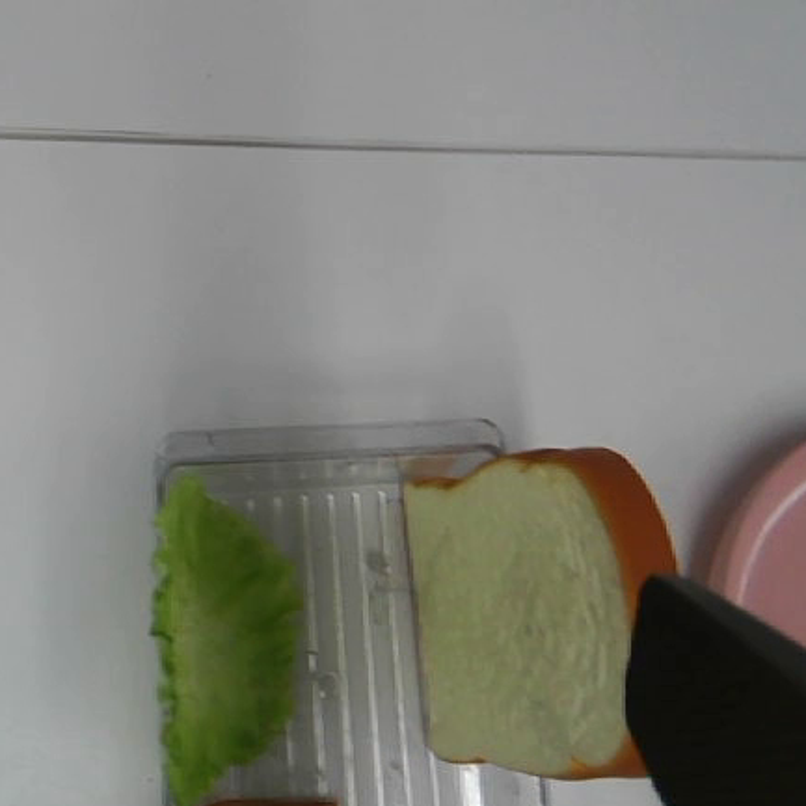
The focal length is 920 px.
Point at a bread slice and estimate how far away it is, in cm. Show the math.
Location: (535, 550)
Endpoints: (531, 453), (564, 777)
Size in pixels = √((564 - 531)² + (777 - 453)²) = 326 px
True size ≈ 9.6 cm
Distance = focal length · true size / size in pixels = 920 · 9.6 / 326 = 27.1 cm
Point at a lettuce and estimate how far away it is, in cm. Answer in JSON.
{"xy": [228, 596], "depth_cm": 35.8}
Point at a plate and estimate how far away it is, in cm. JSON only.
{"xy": [799, 553], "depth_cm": 40.1}
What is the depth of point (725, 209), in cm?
44.6
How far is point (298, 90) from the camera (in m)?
0.43
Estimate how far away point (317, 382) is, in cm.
39.6
